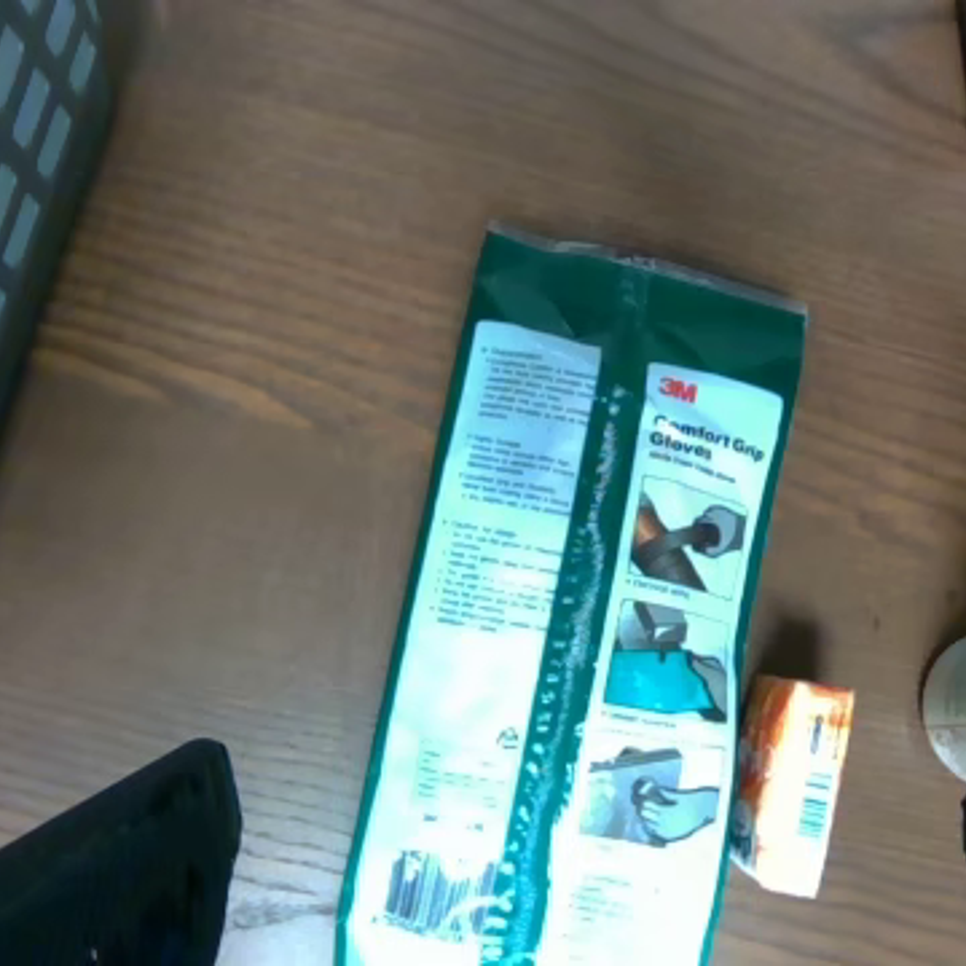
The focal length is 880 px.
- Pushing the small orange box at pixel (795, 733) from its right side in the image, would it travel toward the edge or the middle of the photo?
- the middle
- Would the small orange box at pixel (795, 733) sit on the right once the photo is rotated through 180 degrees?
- no
